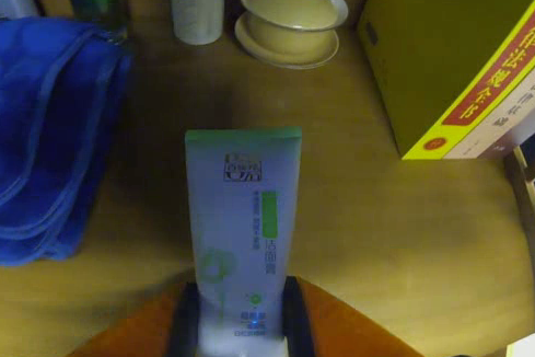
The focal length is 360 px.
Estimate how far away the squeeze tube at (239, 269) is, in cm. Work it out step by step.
True span ≈ 3.4 cm
Edge pixels: (195, 269), (287, 269)
Span in the image = 287 − 195 = 92 px
Distance from the camera = focal length × true span / span in the image = 360 × 3.4 / 92 = 13.3 cm
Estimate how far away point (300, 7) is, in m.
0.248
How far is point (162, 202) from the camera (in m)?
0.217
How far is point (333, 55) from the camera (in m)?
0.279
